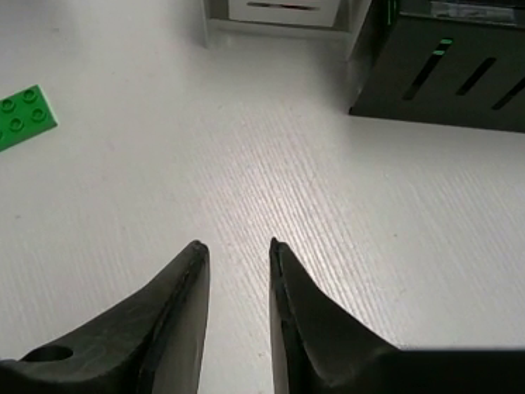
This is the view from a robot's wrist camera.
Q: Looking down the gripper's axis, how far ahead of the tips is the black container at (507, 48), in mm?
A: 174 mm ahead.
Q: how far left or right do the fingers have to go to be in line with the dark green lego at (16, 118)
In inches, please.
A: Close to 6.5 in left.
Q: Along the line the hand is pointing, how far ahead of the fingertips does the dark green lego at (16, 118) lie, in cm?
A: Roughly 19.8 cm.
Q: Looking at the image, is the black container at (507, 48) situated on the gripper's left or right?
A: Right, that's it.
